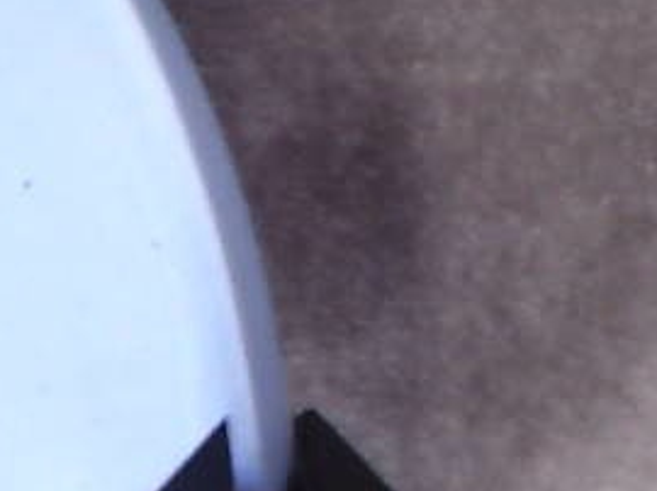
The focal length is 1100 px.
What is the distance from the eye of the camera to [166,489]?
0.335 feet

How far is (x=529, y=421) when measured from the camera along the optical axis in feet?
0.583

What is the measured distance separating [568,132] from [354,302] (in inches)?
1.80

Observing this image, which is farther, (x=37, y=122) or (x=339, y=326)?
(x=339, y=326)

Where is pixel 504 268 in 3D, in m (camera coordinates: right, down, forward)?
(0.028, 0.004, 0.180)

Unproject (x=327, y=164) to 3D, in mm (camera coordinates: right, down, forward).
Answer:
(0, -14, 193)

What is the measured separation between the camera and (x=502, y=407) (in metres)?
0.180

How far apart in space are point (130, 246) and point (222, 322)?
0.036 m

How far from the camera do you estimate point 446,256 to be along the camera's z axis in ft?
0.603

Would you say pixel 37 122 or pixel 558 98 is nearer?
pixel 37 122

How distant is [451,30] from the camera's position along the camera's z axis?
18.5 cm

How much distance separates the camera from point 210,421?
121mm

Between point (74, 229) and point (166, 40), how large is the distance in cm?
4.5

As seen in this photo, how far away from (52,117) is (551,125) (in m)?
0.084

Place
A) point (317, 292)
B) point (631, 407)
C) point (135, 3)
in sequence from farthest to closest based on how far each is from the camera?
1. point (317, 292)
2. point (631, 407)
3. point (135, 3)

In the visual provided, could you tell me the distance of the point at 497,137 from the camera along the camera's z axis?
0.594ft

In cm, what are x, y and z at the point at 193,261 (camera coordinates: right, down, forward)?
(-1.1, 0.1, 9.2)

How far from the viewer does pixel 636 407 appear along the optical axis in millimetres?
171

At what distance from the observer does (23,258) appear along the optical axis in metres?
0.139

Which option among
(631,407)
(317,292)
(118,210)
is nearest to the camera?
(118,210)

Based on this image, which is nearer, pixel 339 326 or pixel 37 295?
pixel 37 295

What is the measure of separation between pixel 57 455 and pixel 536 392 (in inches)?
3.01

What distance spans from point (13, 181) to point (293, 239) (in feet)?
0.223
